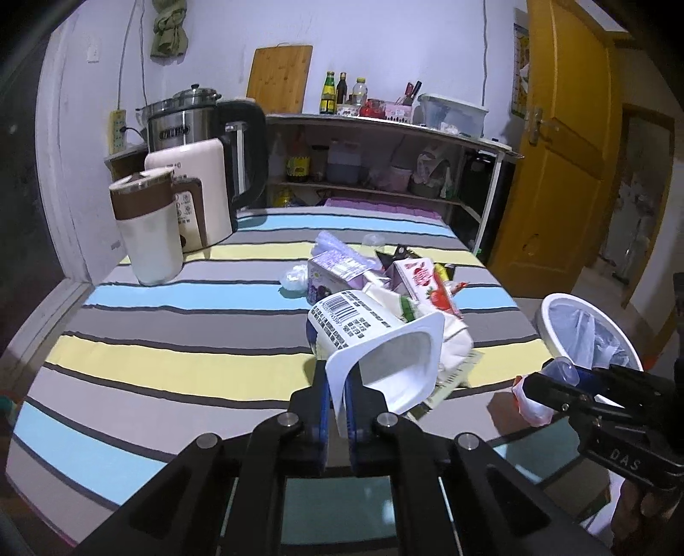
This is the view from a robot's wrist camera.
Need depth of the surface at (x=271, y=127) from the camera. Approximately 1032 millimeters.
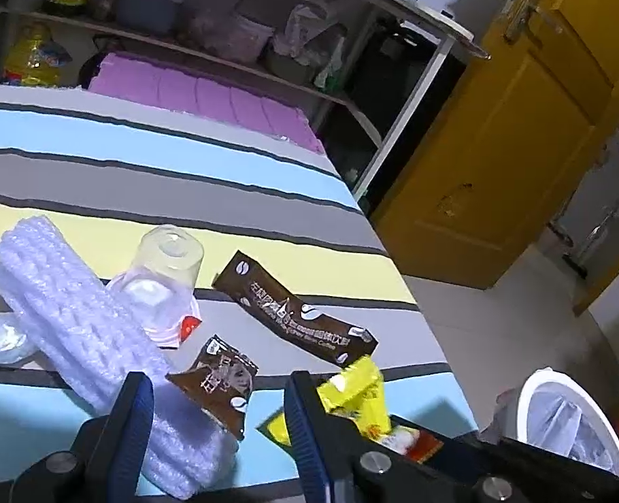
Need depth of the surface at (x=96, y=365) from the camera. Approximately 118 millimeters.
